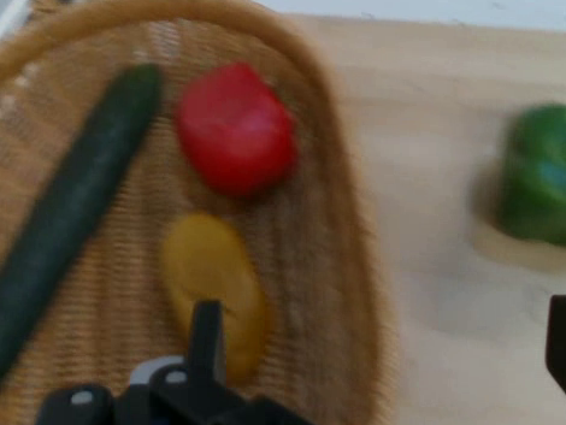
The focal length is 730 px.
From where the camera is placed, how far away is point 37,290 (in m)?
0.393

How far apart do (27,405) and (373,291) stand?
0.199m

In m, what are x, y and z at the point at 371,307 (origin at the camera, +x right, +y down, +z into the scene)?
(0.042, 0.045, 0.350)

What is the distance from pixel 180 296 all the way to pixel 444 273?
0.513 feet

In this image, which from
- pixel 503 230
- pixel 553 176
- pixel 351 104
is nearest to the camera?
pixel 553 176

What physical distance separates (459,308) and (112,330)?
0.198 metres

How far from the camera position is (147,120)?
1.559ft

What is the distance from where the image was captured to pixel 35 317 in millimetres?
395

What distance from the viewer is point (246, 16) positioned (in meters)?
0.447

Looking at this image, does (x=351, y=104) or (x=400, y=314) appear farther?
(x=351, y=104)

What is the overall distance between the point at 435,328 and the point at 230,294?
120 millimetres

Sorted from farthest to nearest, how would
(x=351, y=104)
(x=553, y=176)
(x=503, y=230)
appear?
(x=351, y=104) → (x=503, y=230) → (x=553, y=176)

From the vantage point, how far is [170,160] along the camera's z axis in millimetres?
475

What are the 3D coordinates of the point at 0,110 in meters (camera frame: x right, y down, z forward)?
(-0.185, -0.067, 0.471)

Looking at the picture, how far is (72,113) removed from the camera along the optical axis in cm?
49.1

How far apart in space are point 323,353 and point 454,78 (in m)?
0.226

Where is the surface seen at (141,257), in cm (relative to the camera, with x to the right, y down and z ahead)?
(-8.7, 2.7, 44.2)

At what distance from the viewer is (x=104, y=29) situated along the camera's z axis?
1.580 ft

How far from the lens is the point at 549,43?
0.508 m

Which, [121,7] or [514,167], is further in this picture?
[121,7]

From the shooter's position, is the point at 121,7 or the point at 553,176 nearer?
the point at 553,176

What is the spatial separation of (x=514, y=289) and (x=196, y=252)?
0.181 metres

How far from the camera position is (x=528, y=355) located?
1.315 ft
